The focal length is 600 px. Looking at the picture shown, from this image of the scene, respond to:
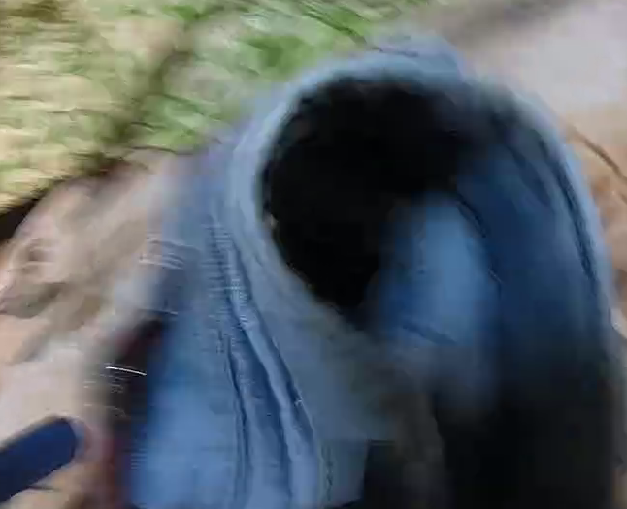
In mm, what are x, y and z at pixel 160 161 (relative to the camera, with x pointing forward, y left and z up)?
(525, 139, 84)

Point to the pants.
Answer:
[299,345]

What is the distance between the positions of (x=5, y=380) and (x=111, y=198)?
0.640 feet

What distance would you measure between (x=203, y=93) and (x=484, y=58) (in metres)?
0.257

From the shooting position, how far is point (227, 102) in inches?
19.61

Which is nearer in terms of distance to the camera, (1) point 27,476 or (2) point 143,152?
(1) point 27,476

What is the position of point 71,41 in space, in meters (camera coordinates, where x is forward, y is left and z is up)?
(0.624, 0.287, 0.248)

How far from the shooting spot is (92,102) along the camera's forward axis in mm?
545

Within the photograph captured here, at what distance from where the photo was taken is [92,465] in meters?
0.314

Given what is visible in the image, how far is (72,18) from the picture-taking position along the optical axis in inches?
24.99

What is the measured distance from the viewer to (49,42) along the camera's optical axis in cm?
64.0

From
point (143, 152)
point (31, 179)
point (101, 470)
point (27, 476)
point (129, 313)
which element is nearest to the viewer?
point (27, 476)

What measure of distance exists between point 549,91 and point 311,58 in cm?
23.7

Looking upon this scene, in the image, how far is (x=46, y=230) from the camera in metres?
0.625

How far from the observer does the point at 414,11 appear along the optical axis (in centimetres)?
44.4

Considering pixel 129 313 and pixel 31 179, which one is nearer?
pixel 129 313

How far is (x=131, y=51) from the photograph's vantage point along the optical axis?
1.667 ft

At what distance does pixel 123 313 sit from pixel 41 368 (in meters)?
0.096
